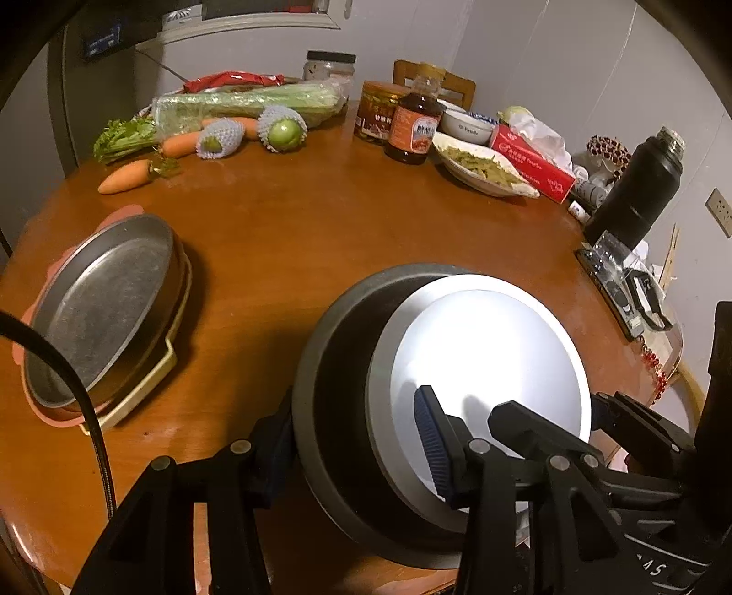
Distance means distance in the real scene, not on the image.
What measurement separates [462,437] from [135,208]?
251 mm

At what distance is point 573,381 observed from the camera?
10.5 centimetres

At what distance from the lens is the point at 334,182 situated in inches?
10.92

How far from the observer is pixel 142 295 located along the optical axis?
126 mm

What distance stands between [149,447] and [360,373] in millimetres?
127

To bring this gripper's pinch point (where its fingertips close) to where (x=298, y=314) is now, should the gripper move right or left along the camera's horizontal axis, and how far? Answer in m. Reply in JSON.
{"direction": "left", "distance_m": 0.041}

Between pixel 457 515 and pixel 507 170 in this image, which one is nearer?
pixel 457 515

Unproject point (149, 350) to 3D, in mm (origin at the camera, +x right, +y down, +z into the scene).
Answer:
(-102, 15, 105)

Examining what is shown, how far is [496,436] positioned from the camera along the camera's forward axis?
0.341ft

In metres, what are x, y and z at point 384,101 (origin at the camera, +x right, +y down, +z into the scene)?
(0.031, -0.310, 0.309)

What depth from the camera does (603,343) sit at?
23.2 centimetres

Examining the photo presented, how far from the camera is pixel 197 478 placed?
6.2cm

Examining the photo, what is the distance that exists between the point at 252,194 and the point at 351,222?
0.105 meters

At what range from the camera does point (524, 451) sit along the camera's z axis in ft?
0.294

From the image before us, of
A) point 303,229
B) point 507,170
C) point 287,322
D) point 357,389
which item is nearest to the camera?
point 357,389

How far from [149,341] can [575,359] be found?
20.4 centimetres

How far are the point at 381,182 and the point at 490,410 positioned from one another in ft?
0.876

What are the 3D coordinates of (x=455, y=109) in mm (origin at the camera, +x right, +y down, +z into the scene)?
(218, -495, 498)

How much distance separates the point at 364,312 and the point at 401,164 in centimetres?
30.4

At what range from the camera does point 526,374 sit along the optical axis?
0.127m

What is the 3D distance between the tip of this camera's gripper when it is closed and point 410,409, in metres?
0.024

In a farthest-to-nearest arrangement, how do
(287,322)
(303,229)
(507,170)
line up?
1. (507,170)
2. (303,229)
3. (287,322)

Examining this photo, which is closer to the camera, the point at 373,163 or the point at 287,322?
the point at 287,322

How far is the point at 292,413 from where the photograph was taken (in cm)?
9.6

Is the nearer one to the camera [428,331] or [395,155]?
[428,331]

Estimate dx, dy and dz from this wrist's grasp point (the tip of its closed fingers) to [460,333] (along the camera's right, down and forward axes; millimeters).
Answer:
(48, -28, 1)

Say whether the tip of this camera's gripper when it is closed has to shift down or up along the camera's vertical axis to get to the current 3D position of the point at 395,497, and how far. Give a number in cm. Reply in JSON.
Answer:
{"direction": "down", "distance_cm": 3.0}
